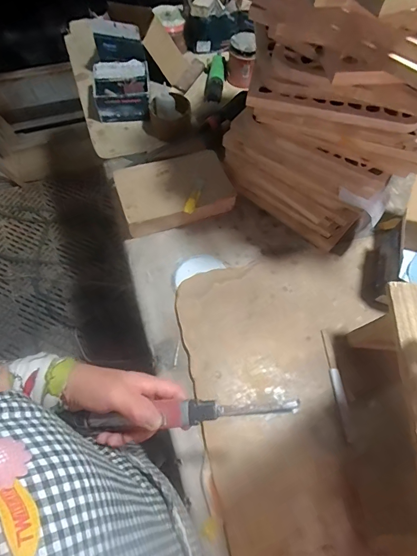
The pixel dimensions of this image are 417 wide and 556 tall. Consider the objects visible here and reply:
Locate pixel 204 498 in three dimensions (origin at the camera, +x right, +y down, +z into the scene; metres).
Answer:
(-0.006, 0.331, 0.553)

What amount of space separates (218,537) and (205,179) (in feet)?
1.988

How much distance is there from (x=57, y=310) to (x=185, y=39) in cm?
100.4

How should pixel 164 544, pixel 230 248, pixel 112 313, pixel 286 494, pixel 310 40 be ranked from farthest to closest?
pixel 112 313 → pixel 230 248 → pixel 286 494 → pixel 310 40 → pixel 164 544

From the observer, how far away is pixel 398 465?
1.794 feet

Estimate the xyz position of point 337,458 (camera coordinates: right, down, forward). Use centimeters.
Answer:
(20.4, 28.4, 57.5)

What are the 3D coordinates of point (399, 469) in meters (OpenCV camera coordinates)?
(0.287, 0.286, 0.542)

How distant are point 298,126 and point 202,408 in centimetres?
46.9

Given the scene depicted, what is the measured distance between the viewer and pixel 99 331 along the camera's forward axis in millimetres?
1310

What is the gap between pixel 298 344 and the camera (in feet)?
2.160

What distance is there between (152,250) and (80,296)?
0.737 meters

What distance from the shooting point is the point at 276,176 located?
746 mm

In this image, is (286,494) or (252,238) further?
(252,238)

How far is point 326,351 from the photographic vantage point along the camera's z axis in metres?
0.658

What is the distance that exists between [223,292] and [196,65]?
0.703 meters

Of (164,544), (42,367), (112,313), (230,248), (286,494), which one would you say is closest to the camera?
(164,544)

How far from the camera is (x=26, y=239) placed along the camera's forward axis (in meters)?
1.410

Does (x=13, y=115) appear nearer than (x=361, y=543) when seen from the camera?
No

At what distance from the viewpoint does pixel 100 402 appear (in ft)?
1.222

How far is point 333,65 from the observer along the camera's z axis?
1.636 feet

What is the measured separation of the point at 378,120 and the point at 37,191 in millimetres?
1281

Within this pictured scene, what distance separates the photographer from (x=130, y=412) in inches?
14.38
